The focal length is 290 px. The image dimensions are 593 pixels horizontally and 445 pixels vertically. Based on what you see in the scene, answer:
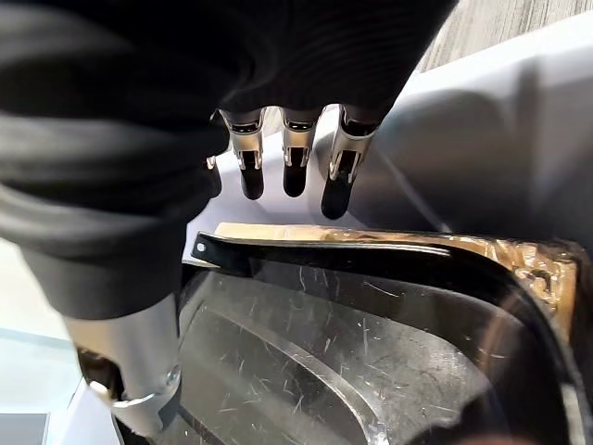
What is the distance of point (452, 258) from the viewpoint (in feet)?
0.37

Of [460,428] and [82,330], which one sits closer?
[82,330]

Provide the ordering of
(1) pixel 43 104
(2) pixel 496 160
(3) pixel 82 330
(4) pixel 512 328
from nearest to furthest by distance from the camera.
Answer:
(1) pixel 43 104 → (3) pixel 82 330 → (4) pixel 512 328 → (2) pixel 496 160

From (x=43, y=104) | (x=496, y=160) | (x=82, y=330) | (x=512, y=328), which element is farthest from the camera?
(x=496, y=160)

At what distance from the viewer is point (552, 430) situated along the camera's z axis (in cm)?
8.7

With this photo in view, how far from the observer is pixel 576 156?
12.3 centimetres

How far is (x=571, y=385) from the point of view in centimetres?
8.3

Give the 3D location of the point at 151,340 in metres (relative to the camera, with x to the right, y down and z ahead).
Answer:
(-0.031, 0.025, 0.070)

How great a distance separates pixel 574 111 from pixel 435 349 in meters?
0.11

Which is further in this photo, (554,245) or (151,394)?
(554,245)

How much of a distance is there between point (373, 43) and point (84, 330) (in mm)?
87

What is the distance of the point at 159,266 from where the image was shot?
0.203 feet

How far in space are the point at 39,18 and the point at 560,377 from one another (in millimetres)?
141

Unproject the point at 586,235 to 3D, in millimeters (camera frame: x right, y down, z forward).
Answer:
(157, 0, 149)

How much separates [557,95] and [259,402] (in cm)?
19.0

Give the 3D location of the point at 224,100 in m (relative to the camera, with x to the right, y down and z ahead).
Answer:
(-0.012, -0.027, 0.059)

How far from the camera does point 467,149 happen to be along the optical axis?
142 mm

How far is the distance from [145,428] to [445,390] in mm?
103

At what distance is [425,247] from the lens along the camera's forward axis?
11.9cm

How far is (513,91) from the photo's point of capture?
11.6cm

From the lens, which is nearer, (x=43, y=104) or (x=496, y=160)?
(x=43, y=104)

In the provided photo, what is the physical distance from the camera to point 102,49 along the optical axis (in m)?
0.04

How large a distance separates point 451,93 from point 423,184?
5.5 centimetres
